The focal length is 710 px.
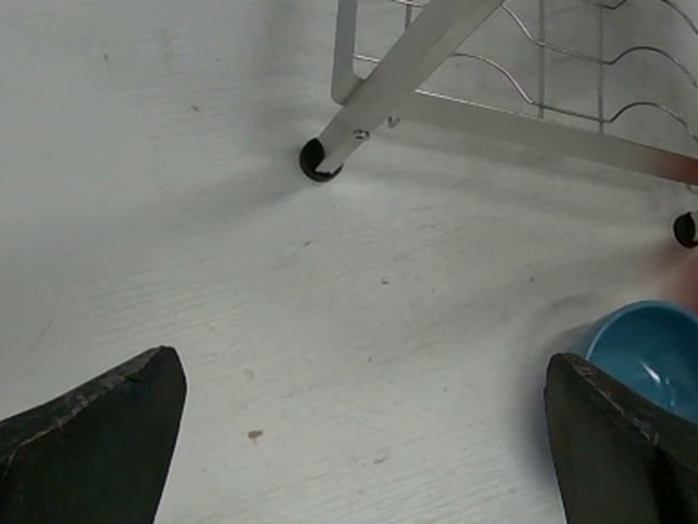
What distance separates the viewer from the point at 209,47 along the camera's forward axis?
382 millimetres

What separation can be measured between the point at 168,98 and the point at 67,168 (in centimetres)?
6.2

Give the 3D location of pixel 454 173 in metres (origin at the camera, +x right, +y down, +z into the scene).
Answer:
(0.062, -0.052, 0.416)

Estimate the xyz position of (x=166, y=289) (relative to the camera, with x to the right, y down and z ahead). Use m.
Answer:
(-0.088, 0.013, 0.348)

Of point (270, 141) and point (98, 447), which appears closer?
point (98, 447)

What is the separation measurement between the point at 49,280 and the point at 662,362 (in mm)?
345

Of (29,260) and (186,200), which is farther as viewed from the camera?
(186,200)

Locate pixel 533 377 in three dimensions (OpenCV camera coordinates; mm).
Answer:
(108, 67, 404)

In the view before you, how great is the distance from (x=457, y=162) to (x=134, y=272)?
19.4 centimetres

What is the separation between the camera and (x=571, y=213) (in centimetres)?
43.8

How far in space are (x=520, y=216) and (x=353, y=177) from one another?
108 millimetres

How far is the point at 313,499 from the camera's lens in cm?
34.9

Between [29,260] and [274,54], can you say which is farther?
[274,54]

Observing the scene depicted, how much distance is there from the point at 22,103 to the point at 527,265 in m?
0.283

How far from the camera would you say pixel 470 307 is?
1.314 feet

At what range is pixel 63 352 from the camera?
0.327 meters

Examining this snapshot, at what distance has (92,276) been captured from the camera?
1.111 feet

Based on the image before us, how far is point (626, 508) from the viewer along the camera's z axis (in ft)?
0.310

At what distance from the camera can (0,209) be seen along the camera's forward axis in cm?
33.2

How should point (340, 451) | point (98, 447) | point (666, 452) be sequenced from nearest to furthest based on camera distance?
point (666, 452)
point (98, 447)
point (340, 451)

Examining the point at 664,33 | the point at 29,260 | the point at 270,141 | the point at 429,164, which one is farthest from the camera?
the point at 664,33

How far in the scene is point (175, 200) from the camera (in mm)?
359

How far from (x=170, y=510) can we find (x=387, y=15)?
297 mm
